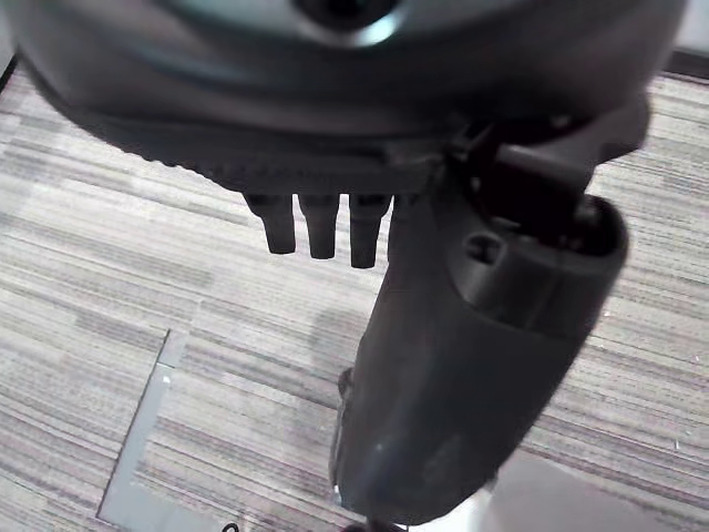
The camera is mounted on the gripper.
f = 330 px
Query: distance from camera to the point at [325, 375]?
Result: About 587mm
Query: Depth reading at the point at [600, 368]?
Result: About 559mm
Query: Distance from the point at [600, 368] to the point at [571, 101]?
Result: About 662mm
Query: Give the 3D distance separating the point at [192, 164] and the point at [397, 163].
Result: About 40mm
Query: I want the one farther from the camera, the point at [397, 163] or the point at [47, 415].
Result: The point at [47, 415]
Query: In three-dimensional space, how far apart are the point at [670, 467] and the point at [47, 415]?
Result: About 1082mm
Query: Need depth of the point at [192, 164] from the camera.
Result: About 64mm
Query: Tell me if the point at [571, 101] is farther away than the point at [670, 467]. Answer yes or no.
Result: No
